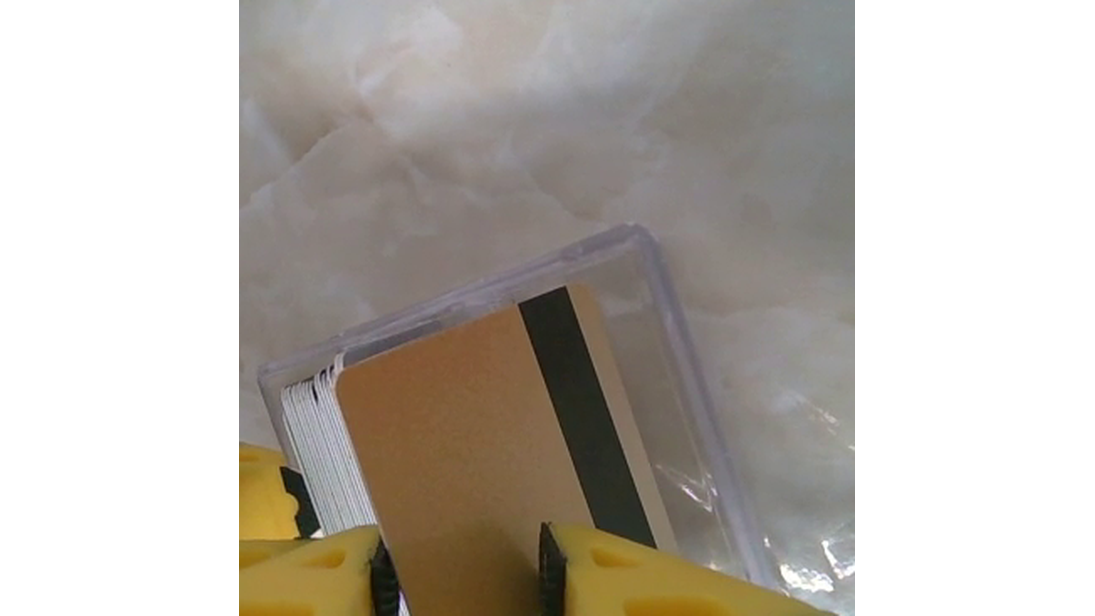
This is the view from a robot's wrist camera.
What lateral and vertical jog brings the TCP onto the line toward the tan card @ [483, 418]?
Right 0.2 cm; up 1.9 cm
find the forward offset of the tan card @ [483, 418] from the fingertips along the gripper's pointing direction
Roughly 0.7 cm
